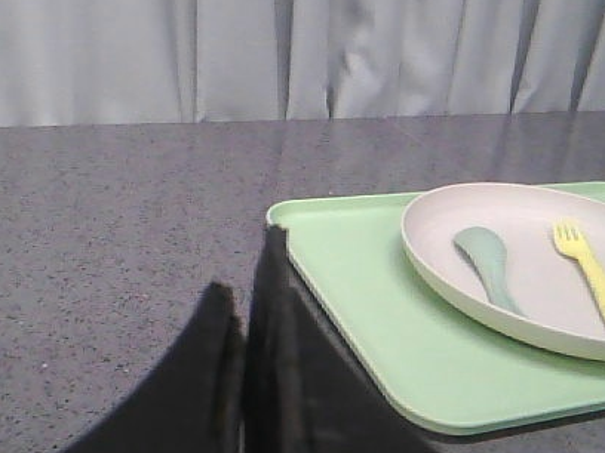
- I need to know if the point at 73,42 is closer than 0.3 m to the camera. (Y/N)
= N
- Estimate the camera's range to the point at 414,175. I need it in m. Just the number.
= 0.725
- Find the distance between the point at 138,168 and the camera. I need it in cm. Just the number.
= 66.7
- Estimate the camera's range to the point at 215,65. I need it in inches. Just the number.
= 30.8
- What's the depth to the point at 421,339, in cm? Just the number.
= 46.6
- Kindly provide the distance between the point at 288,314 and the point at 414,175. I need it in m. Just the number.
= 0.634
